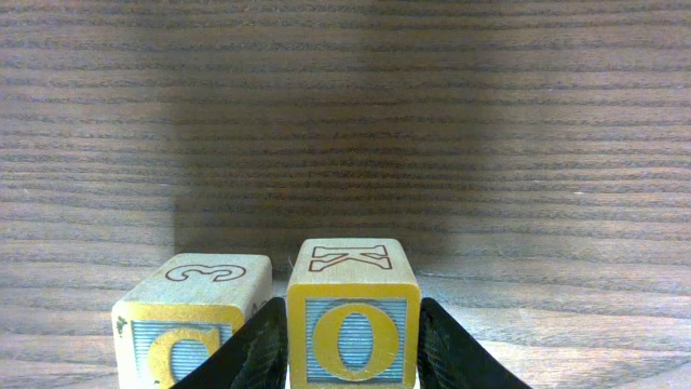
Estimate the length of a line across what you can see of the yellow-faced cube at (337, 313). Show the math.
Actual size ≈ 2.8 cm
Opposite edges: (288, 313), (418, 313)
Apparent size = 418 − 288 = 130 px
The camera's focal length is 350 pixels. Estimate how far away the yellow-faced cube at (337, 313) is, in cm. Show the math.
Depth = focal length × actual size ÷ apparent size = 350 × 2.8 ÷ 130 = 7.5 cm
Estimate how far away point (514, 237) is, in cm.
10.6
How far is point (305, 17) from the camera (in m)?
0.09
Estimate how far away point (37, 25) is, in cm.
9.3
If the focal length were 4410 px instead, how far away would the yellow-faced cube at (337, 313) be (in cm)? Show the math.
Depth = focal length × actual size ÷ apparent size = 4410 × 2.8 ÷ 130 = 95.0 cm
